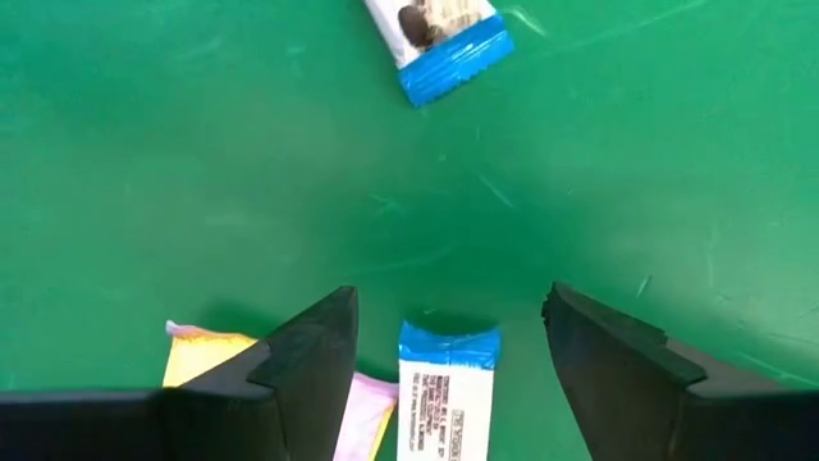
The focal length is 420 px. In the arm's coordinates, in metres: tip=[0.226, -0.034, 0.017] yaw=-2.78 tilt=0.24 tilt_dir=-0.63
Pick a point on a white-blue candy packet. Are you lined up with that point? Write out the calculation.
White-blue candy packet: at (447, 391)
Where the gripper would land: (459, 276)
Offset right in the image ≈ -0.003 m
Offset up in the image ≈ -0.036 m
Image right, in the arm's axes = (cos(yaw), sin(yaw)) = (cos(-2.78), sin(-2.78)) = (-0.935, -0.354)
Image up, in the arm's axes = (-sin(yaw), cos(yaw)) = (0.354, -0.935)
Move = offset right * image right + offset up * image up = -0.003 * (-0.935, -0.354) + (-0.036) * (0.354, -0.935) = (-0.010, 0.035) m
Target = tip + move = (0.226, -0.034) + (-0.010, 0.035) = (0.216, 0.001) m
Distance to move = sqrt((-0.010)^2 + 0.035^2) = 0.036 m
Lined up (within 0.02 m)? 0.036 >= 0.02, so no
